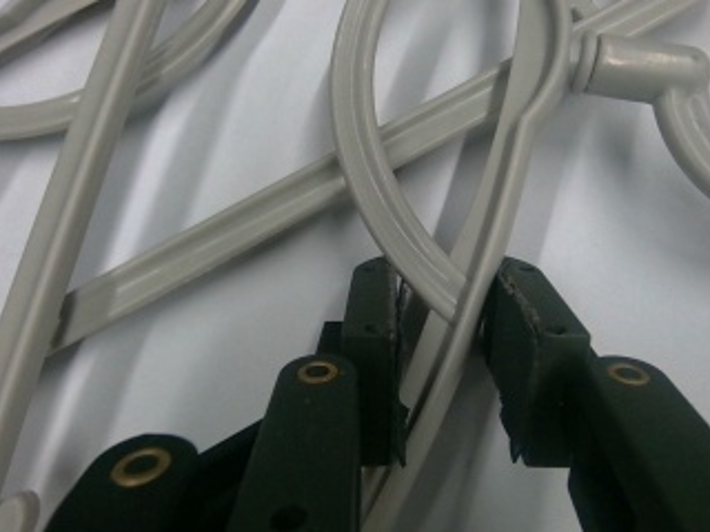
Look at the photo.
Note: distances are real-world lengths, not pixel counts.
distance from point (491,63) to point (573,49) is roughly 3.7 centimetres
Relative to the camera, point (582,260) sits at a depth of 11.2 centimetres.
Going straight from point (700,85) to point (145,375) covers 14.5 centimetres.
